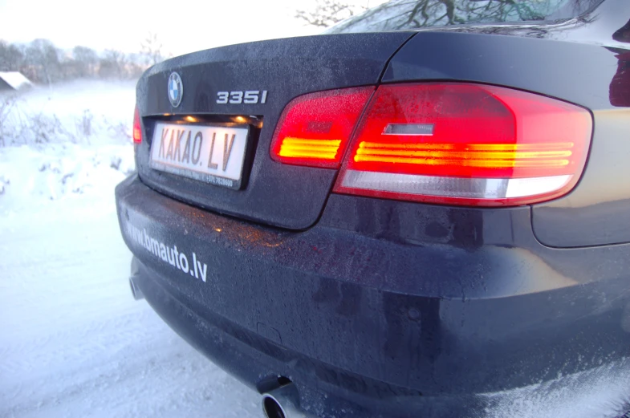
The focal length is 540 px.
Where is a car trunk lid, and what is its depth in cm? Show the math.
Pixel: (262, 119)
Edge pixels: (148, 184), (406, 32)
Apparent size = √((406 − 148)² + (184 − 32)²) = 299 px
Actual size ≈ 91.0 cm
Depth = focal length × actual size / apparent size = 540 × 91.0 / 299 = 164.3 cm
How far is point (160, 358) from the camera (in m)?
2.594
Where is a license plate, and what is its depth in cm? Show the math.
Pixel: (201, 152)
Edge pixels: (152, 144), (244, 159)
Apparent size = √((244 − 152)² + (159 − 144)²) = 93 px
Actual size ≈ 32.9 cm
Depth = focal length × actual size / apparent size = 540 × 32.9 / 93 = 191.0 cm
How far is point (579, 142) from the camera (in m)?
1.395
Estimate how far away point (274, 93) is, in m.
1.614
